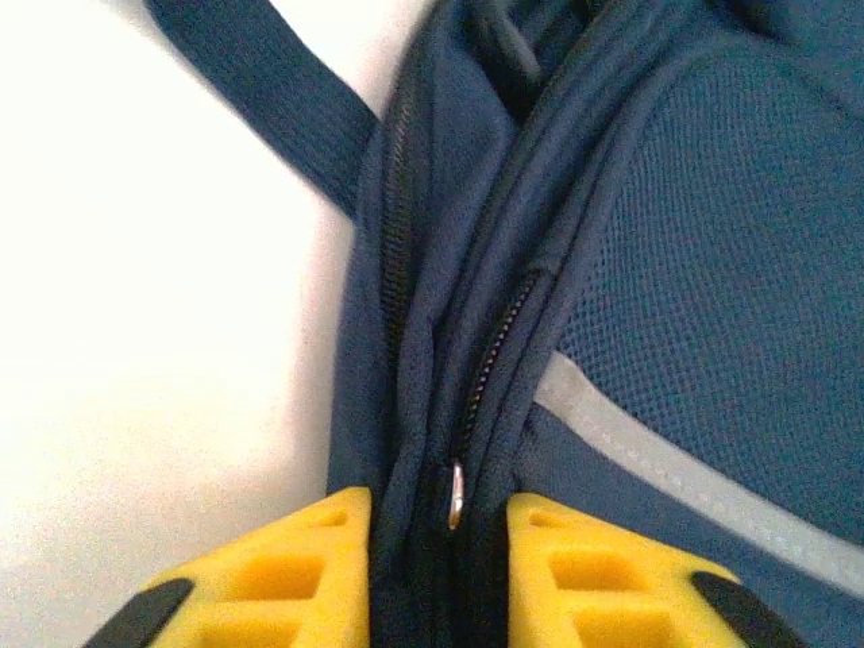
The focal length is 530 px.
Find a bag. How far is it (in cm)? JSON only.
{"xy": [601, 196], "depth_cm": 10.2}
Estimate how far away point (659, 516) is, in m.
0.100
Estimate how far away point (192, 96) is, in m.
0.108
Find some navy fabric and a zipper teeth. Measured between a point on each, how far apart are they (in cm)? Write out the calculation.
Navy fabric: at (313, 120), depth ≈ 11.0 cm
Zipper teeth: at (493, 350), depth ≈ 9.2 cm
Gap in the image plane ≈ 5.8 cm
Depth gap = 11.0 - 9.2 = 1.8 cm
Total distance = sqrt(gap in the image plane^2 + depth gap^2) = sqrt(5.8^2 + 1.8^2) = 6.1 cm
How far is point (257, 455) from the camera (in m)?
0.105
